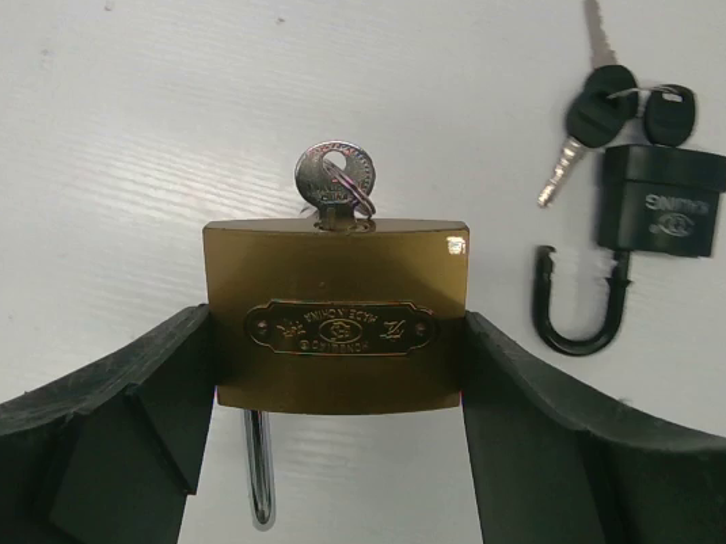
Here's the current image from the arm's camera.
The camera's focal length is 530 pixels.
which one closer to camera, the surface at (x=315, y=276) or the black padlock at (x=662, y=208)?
surface at (x=315, y=276)
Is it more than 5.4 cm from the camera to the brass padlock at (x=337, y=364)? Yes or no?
yes
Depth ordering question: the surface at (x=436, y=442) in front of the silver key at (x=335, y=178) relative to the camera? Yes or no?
no
